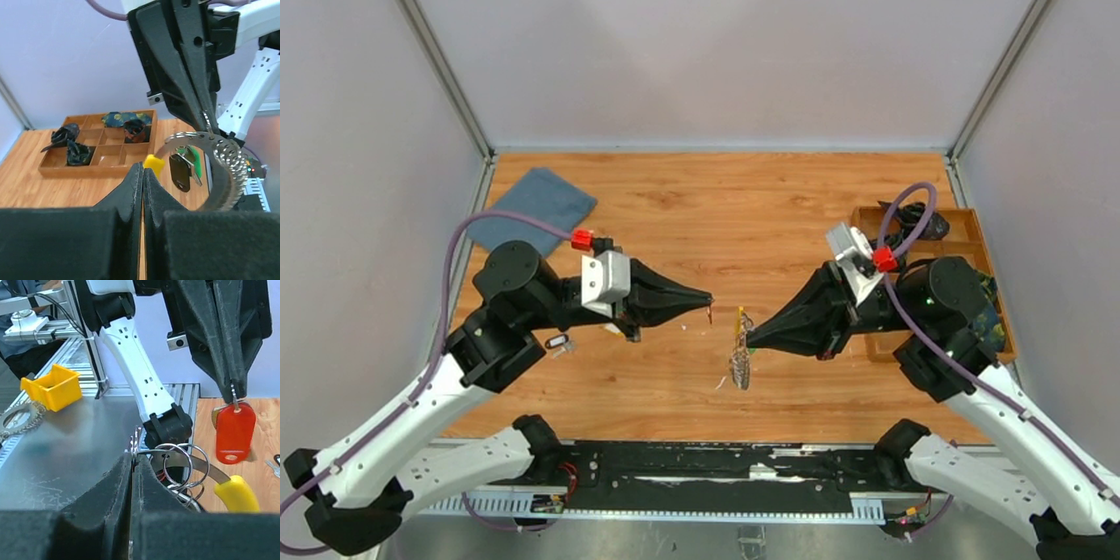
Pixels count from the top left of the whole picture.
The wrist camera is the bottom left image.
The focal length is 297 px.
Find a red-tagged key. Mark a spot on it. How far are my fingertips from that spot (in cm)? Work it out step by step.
Where the fingertips would meet: pixel (134, 462), depth ≈ 14.9 cm
Red-tagged key: pixel (235, 432), depth ≈ 17.2 cm
Forward = object depth - fingertip depth = 17.2 - 14.9 = 2.3 cm
Right of the fingertips ≈ 5.8 cm
Down from the fingertips ≈ -1.4 cm
Distance = √(forward² + right² + down²) = √(2.3² + 5.8² + (-1.4)²) = 6.4 cm
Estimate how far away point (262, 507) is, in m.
0.55
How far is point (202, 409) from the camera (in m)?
0.79
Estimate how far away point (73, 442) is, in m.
0.76
